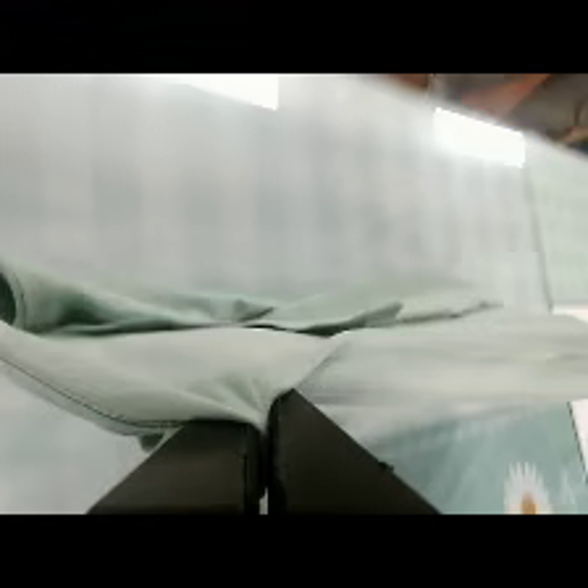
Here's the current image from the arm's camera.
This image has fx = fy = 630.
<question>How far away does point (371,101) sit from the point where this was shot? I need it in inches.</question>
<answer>28.1 in</answer>
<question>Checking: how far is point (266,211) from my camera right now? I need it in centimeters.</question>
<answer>57.5 cm</answer>
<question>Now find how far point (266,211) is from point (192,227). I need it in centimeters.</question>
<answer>8.5 cm</answer>
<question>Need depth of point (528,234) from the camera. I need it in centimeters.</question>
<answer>89.8 cm</answer>
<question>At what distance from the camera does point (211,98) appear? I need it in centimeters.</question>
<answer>54.3 cm</answer>
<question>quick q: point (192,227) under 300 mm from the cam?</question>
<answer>no</answer>
